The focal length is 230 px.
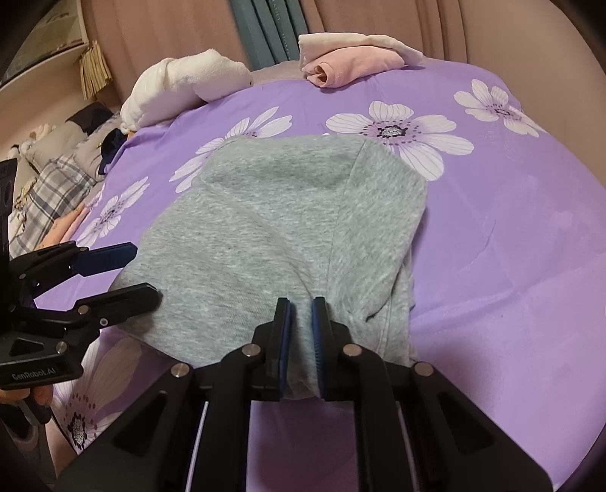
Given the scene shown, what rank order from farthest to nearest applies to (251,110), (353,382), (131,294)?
(251,110)
(131,294)
(353,382)

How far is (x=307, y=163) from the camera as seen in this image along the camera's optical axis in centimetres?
16.5

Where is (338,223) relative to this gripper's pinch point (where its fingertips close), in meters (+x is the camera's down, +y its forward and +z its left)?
(-0.051, 0.018, -0.021)

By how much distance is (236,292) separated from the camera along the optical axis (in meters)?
0.120

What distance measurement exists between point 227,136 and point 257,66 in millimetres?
978

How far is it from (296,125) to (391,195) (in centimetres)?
30.6

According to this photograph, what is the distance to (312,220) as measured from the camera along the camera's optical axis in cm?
15.5

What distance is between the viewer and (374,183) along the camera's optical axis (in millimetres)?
153

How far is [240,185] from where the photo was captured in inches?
6.96

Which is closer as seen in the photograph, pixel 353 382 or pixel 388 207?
pixel 353 382

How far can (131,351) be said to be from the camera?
145mm

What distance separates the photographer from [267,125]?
0.410m

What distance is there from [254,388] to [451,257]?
0.482 ft

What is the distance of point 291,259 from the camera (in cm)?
13.7

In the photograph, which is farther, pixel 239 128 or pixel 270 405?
pixel 239 128

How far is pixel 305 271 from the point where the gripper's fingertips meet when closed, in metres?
0.023

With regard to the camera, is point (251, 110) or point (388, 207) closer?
point (388, 207)

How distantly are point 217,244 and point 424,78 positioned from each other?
556 mm

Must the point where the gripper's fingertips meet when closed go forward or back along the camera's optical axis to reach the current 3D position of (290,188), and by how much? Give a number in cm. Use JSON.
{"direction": "forward", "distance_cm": 4.1}

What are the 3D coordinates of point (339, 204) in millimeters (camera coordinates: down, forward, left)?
(-29, 155, -24)

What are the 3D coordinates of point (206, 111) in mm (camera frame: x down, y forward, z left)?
(-366, 509, 264)

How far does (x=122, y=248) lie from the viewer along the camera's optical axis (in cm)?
13.5

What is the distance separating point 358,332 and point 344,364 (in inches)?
1.28

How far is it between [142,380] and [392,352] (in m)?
0.179

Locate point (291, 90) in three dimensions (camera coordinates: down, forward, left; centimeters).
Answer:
(-36.5, 45.2, 2.9)

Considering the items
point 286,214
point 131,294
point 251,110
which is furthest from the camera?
point 251,110

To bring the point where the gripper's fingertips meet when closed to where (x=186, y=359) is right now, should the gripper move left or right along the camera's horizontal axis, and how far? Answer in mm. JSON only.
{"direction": "left", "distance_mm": 65}
